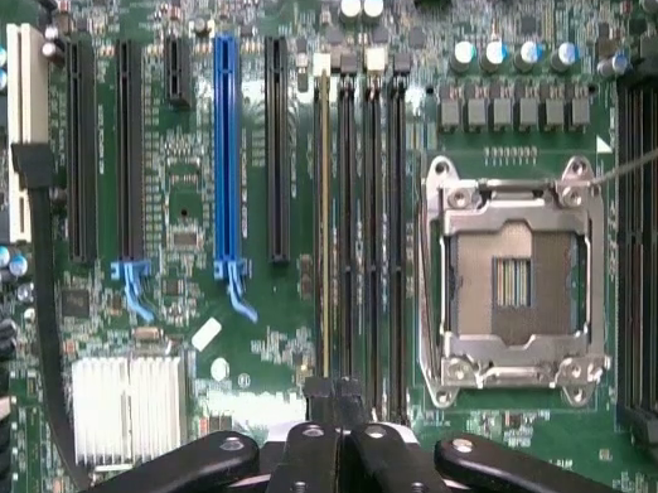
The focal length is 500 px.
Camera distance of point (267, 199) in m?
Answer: 0.202 m
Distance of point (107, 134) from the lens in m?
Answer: 0.201 m
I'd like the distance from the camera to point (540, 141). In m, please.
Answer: 0.207 m
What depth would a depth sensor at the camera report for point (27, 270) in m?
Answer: 0.195 m
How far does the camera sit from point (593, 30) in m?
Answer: 0.206 m
